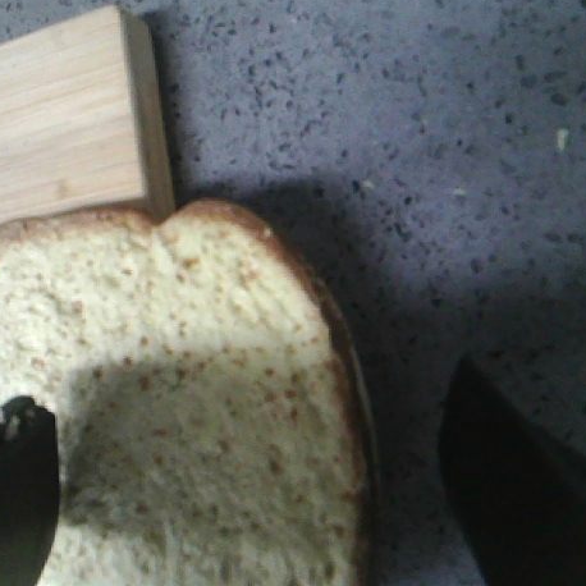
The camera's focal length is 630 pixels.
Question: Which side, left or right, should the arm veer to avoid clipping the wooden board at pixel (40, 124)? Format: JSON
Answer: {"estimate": "right"}

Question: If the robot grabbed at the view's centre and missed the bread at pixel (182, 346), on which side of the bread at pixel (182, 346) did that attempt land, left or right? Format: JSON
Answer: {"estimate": "right"}

